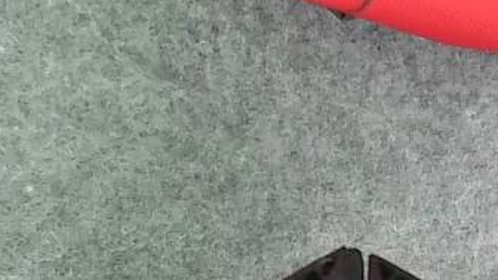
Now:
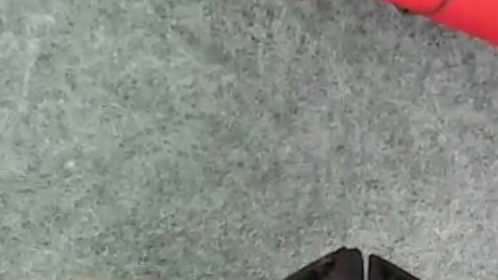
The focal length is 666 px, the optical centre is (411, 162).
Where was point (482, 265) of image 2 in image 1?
[441, 258]
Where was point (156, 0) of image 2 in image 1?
[102, 24]
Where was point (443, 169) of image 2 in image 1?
[396, 167]
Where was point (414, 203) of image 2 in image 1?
[370, 203]
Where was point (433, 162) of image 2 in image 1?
[385, 161]
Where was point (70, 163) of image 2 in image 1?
[28, 188]
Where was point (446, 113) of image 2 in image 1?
[394, 113]
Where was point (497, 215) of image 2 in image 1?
[451, 208]
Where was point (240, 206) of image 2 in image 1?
[200, 218]
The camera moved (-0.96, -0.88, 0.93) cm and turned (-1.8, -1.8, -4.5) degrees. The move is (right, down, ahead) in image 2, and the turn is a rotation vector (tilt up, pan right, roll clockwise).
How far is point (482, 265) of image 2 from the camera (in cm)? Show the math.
Match in image 1: (441, 258)
Lens distortion: small
Corrected for the turn = (441, 258) rotated by (1.8, 1.8, 4.5) degrees = (455, 240)
Parallax in x = 455 - 482 = -27 px
Pixels from centre = 455 - 411 = 44 px
Depth = (focal length * move right - pixels from centre * move ahead) / parallax = (666 * (-0.96) - 44 * 0.93) / (-27) = (-639.36 - 40.92) / (-27) = -680.28 / (-27) = 25.2 cm
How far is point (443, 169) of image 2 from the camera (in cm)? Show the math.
Match in image 1: (396, 167)
Lens distortion: small
Corrected for the turn = (396, 167) rotated by (1.8, 1.8, 4.5) degrees = (417, 146)
Parallax in x = 417 - 443 = -26 px
Pixels from centre = 417 - 411 = 6 px
Depth = (focal length * move right - pixels from centre * move ahead) / parallax = (666 * (-0.96) - 6 * 0.93) / (-26) = (-639.36 - 5.58) / (-26) = -644.94 / (-26) = 24.8 cm
